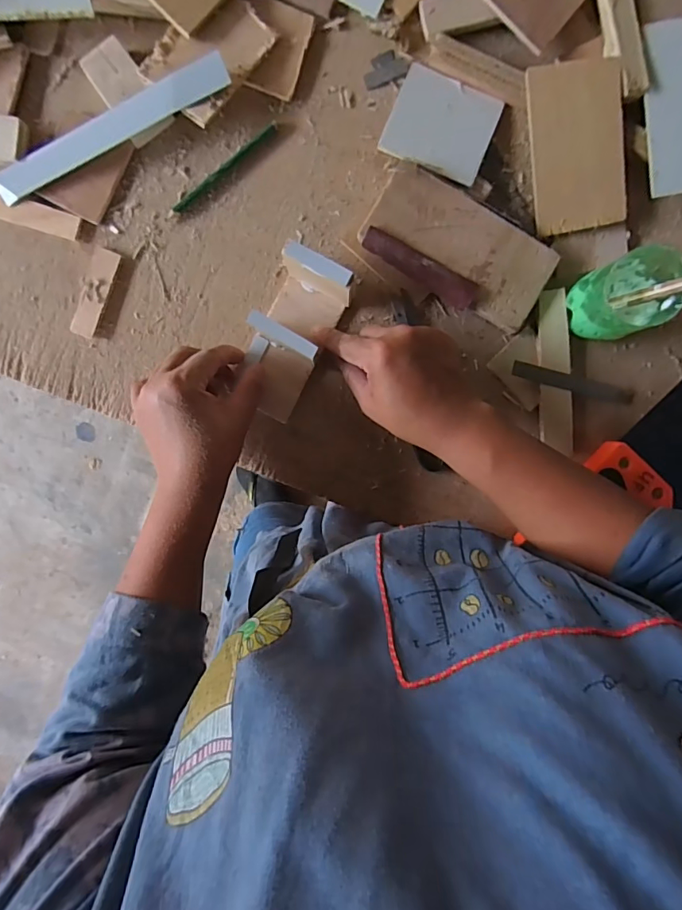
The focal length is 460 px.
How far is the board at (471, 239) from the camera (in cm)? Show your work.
Edges: (379, 196), (539, 296)
True size ≈ 15.1 cm
Size in the image = √((539 − 379)² + (296 − 196)²) = 189 px
Distance from the camera = focal length × true size ÷ size in the image = 460 × 15.1 ÷ 189 = 36.8 cm
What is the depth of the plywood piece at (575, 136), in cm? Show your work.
Edges: (571, 61), (583, 230)
True size ≈ 13.5 cm
Size in the image = √((583 − 571)² + (230 − 61)²) = 169 px
Distance from the camera = focal length × true size ÷ size in the image = 460 × 13.5 ÷ 169 = 36.7 cm
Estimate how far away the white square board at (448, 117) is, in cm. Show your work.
Edges: (392, 106), (489, 146)
True size ≈ 8.4 cm
Size in the image = √((489 − 392)² + (146 − 106)²) = 105 px
Distance from the camera = focal length × true size ÷ size in the image = 460 × 8.4 ÷ 105 = 36.8 cm
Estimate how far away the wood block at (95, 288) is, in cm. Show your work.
Edges: (109, 249), (81, 337)
True size ≈ 7.7 cm
Size in the image = √((109 − 81)² + (337 − 249)²) = 92 px
Distance from the camera = focal length × true size ÷ size in the image = 460 × 7.7 ÷ 92 = 38.5 cm
